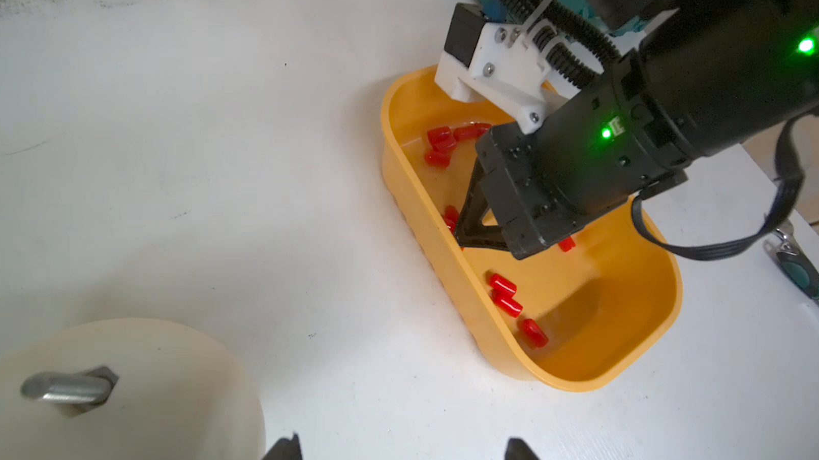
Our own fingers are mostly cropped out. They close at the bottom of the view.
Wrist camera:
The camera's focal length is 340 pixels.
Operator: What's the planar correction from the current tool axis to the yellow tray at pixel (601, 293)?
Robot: right by 17.7 centimetres, down by 7.0 centimetres
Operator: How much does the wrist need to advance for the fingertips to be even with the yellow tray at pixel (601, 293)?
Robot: 19.5 centimetres
